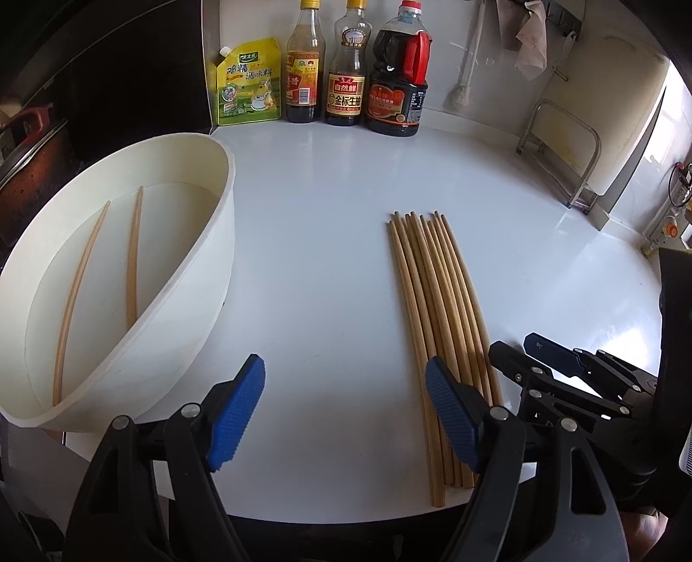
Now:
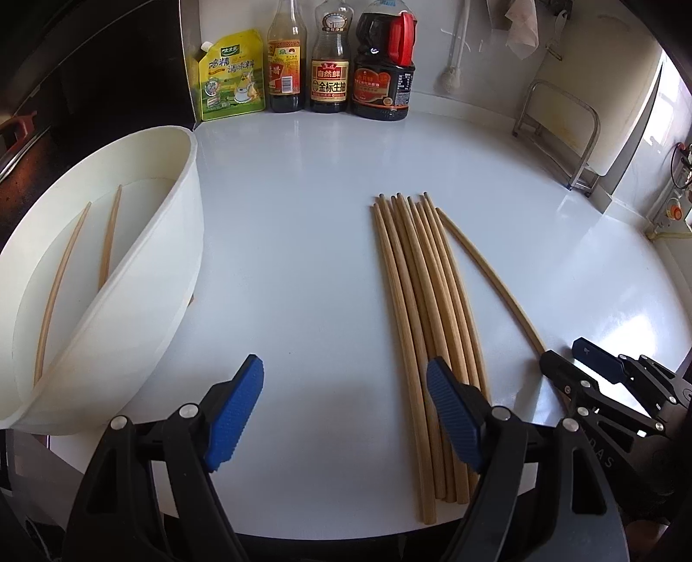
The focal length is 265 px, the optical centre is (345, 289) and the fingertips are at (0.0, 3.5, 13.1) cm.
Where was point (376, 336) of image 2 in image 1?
[393, 342]
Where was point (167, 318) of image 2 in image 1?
[205, 322]
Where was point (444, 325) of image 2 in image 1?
[452, 333]
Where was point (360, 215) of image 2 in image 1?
[376, 231]
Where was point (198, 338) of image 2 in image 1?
[229, 340]
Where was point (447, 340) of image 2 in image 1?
[455, 346]
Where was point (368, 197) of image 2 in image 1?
[384, 214]
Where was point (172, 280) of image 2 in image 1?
[212, 288]
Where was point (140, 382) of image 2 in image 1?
[174, 382]
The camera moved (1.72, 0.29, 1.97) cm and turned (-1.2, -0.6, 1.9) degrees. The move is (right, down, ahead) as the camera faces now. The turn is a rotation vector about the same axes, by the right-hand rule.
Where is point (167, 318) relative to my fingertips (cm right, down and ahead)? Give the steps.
In image 1: (205, 322)
Lens distortion: too large to triangulate
Estimated depth ≈ 12.1 cm
Right of the camera ≈ -9.8 cm
Down from the camera ≈ 1.6 cm
From the fingertips = (right, down, depth) − fingertips = (-9.8, 1.6, 12.1) − (0.0, 3.5, 13.1) = (-9.8, -1.9, -1.0) cm
Between the fingers? no
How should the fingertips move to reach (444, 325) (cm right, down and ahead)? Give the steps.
In image 1: (452, 333)
Lens distortion: too large to triangulate
Estimated depth ≈ 15.7 cm
Right of the camera ≈ 6.2 cm
Down from the camera ≈ 2.2 cm
From the fingertips = (right, down, depth) − fingertips = (6.2, 2.2, 15.7) − (0.0, 3.5, 13.1) = (6.2, -1.3, 2.6) cm
Between the fingers? no
